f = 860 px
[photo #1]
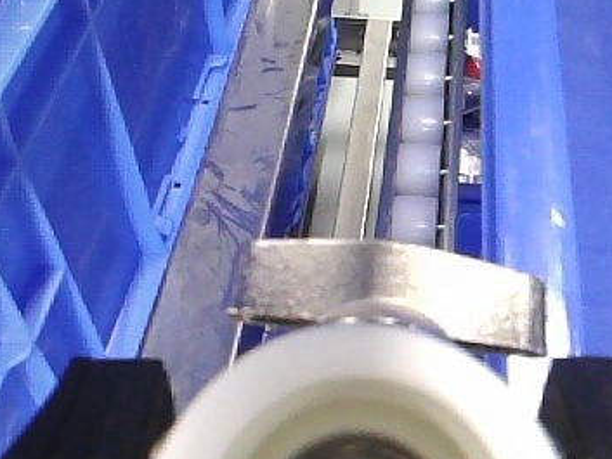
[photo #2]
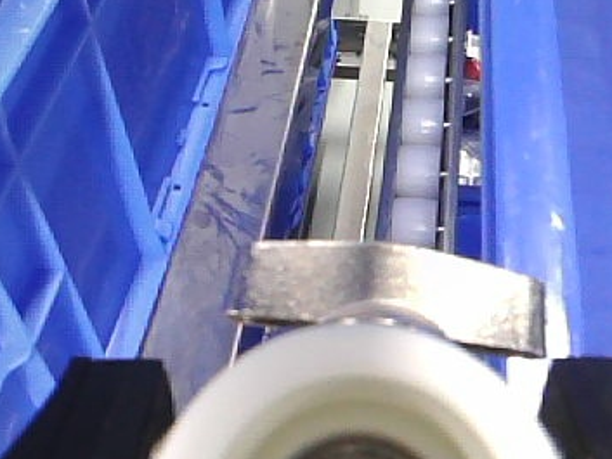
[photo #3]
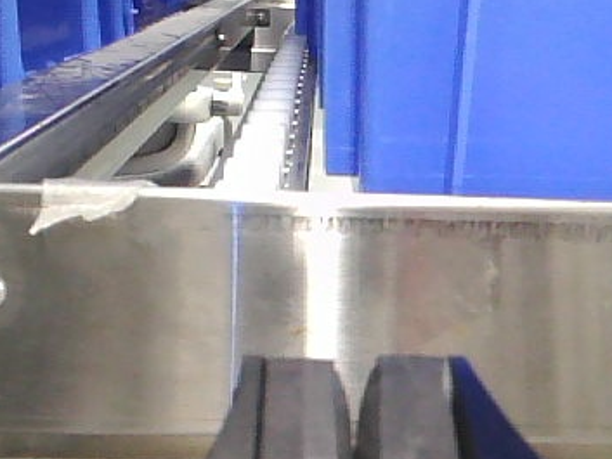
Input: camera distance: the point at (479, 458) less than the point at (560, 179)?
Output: yes
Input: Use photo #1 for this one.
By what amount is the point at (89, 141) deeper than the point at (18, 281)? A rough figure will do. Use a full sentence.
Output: Measured from the camera, the point at (89, 141) sits behind the point at (18, 281) by 2 inches.
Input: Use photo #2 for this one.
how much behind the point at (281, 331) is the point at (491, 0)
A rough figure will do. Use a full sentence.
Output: Along the optical axis, the point at (491, 0) is offset behind the point at (281, 331) by 5 inches.
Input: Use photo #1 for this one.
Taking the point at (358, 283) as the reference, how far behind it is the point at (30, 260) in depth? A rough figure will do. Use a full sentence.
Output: The front-to-back separation from the point at (358, 283) back to the point at (30, 260) is 6 inches.
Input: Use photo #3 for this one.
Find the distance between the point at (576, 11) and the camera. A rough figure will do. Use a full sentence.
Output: The estimated depth of the point at (576, 11) from the camera is 9 inches.
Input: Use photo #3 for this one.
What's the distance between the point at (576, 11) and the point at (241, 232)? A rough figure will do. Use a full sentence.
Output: From the point at (576, 11) to the point at (241, 232) it is 4 inches.
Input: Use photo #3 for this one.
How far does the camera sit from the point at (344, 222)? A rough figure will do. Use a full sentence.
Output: The range from the camera to the point at (344, 222) is 9 inches.
